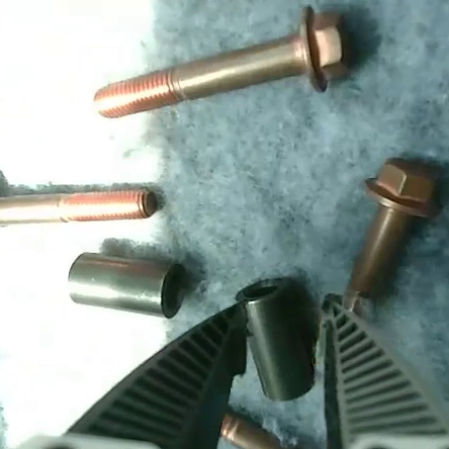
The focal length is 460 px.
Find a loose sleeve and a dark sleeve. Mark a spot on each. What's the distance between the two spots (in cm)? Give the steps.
Loose sleeve: pixel (126, 285), depth ≈ 14.1 cm
Dark sleeve: pixel (281, 349), depth ≈ 13.5 cm
Difference in the image plane ≈ 5.1 cm
Depth difference = 14.1 - 13.5 = 0.6 cm
Distance = √(difference in the image plane² + depth difference²) = √(5.1² + 0.6²) = 5.1 cm
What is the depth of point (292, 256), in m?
0.139
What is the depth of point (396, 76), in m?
0.117
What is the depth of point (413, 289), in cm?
13.4
